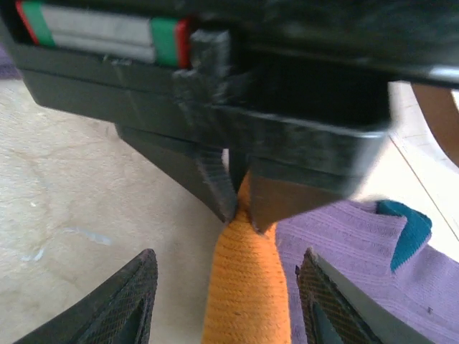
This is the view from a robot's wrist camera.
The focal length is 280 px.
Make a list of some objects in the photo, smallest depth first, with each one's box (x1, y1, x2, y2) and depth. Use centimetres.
- purple cloth: [276, 201, 459, 344], 17.8 cm
- teal cloth: [377, 200, 432, 272], 18.8 cm

